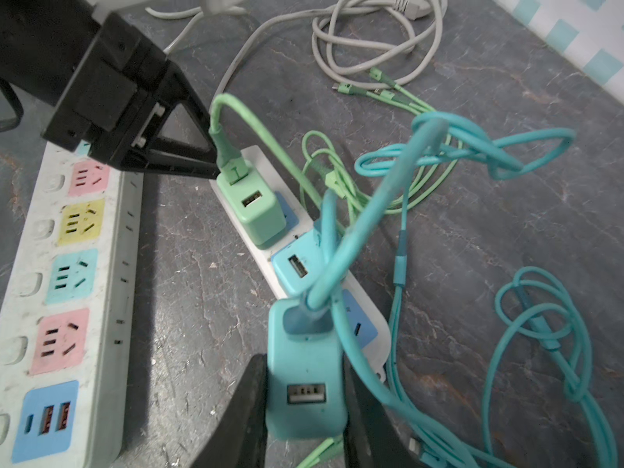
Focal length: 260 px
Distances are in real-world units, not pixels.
Between the spot at <18, 282> and the spot at <206, 115>, what's the distance?
0.180 m
depth from camera for the spot at <206, 115>
0.170 m
What is the direct line distance between the spot at <21, 57> and the spot at <89, 352>?
0.160 m
The spot at <18, 282> or the spot at <49, 38>, farther from camera?
The spot at <18, 282>
How much distance lies between the spot at <135, 385> and the spot at <49, 38>, point to point?
0.202 m
depth of the spot at <21, 57>
0.118 m
Tell me if the spot at <135, 385> is nearer to the camera than 0.28 m. True or false?
True
